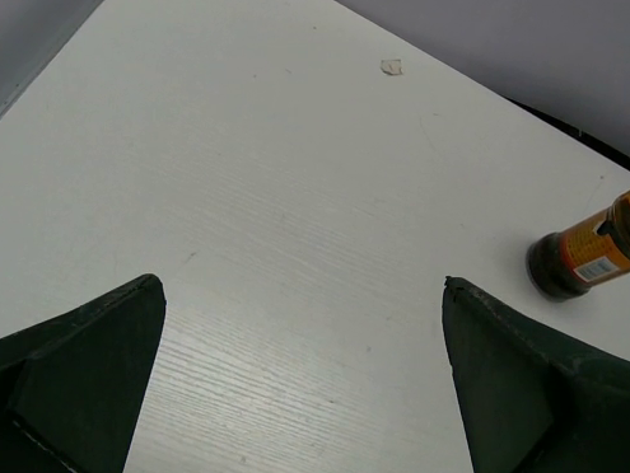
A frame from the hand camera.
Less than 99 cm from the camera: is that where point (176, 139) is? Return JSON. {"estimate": true}
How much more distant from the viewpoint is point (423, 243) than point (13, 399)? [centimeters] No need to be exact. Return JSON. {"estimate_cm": 38}
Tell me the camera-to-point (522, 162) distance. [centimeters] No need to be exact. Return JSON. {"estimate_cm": 55}
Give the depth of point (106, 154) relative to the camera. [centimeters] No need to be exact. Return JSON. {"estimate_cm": 38}
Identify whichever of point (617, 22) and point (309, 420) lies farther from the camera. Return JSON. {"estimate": "point (617, 22)"}
